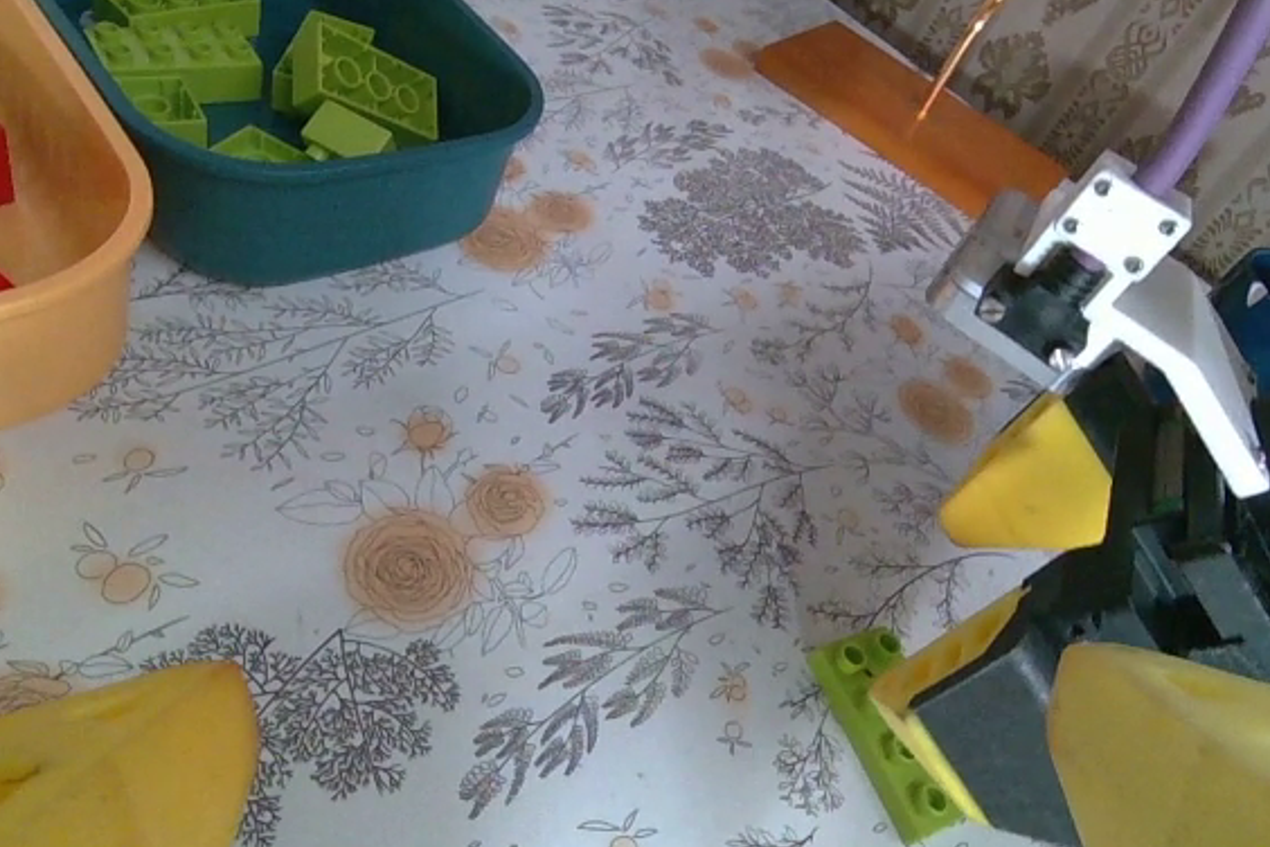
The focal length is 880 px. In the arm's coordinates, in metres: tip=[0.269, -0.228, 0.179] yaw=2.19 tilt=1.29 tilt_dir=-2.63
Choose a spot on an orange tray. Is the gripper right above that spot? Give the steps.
Orange tray: at (3, 359)
Spot straight below the gripper: below the picture
Gap right in the picture ≈ -0.139 m
Gap up in the picture ≈ 0.124 m
Picture right, in the arm's axes = (cos(yaw), sin(yaw)) = (cos(2.19), sin(2.19)) = (-0.580, 0.814)
Picture up, in the arm's axes = (-sin(yaw), cos(yaw)) = (-0.814, -0.580)
Move = gap right * picture right + gap up * picture up = -0.139 * (-0.580, 0.814) + 0.124 * (-0.814, -0.580) = (-0.020, -0.185) m
Target = tip + move = (0.269, -0.228) + (-0.020, -0.185) = (0.249, -0.413) m
Distance to move = sqrt((-0.020)^2 + (-0.185)^2) = 0.186 m
Lined up (within 0.02 m)? 0.186 >= 0.02, so no
